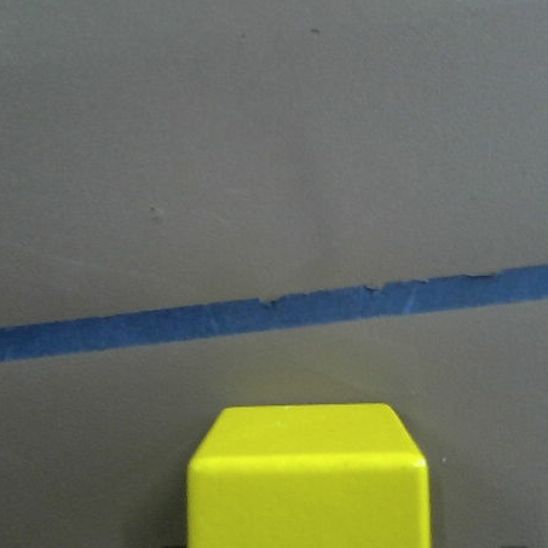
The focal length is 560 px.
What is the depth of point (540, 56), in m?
0.166
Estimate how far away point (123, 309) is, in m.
0.164
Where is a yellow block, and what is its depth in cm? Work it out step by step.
Pixel: (296, 476)
Edges: (188, 476), (427, 476)
Size in pixels = 427 - 188 = 239 px
Real size ≈ 4.9 cm
Depth = focal length · real size / size in pixels = 560 · 4.9 / 239 = 11.5 cm
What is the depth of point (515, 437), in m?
0.163
